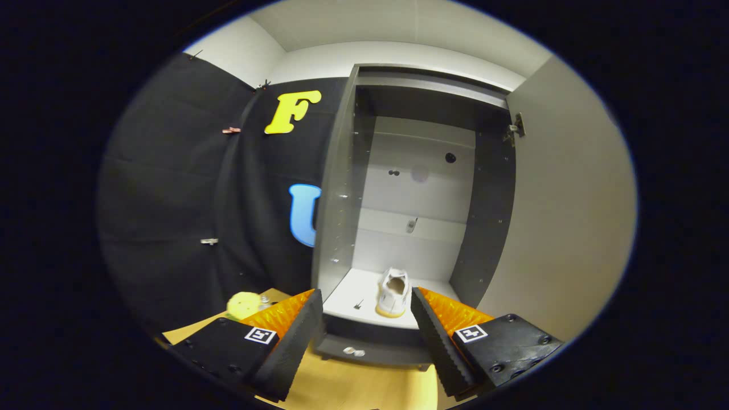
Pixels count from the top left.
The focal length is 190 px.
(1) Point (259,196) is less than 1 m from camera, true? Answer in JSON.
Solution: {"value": true}
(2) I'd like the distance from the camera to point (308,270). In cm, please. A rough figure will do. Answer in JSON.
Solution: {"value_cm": 73}
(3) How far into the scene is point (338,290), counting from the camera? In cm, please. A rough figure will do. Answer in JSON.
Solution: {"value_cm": 43}
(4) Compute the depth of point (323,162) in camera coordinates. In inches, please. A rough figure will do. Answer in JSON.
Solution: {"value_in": 28}
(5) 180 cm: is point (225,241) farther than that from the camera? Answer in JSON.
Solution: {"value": false}
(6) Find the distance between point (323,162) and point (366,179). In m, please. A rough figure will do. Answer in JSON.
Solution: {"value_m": 0.24}
